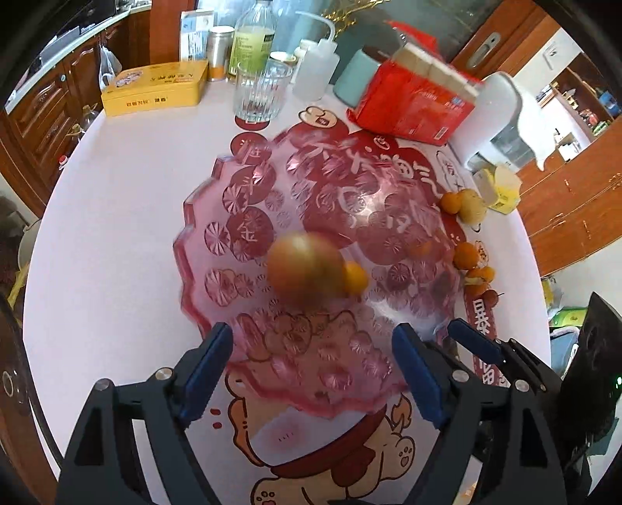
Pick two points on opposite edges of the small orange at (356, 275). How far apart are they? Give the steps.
True size ≈ 3.8 cm
Edge pixels: (355, 262), (358, 296)
Size in the image = √((358 − 355)² + (296 − 262)²) = 34 px
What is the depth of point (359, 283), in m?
0.243
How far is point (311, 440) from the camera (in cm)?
19.5
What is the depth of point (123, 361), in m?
0.165
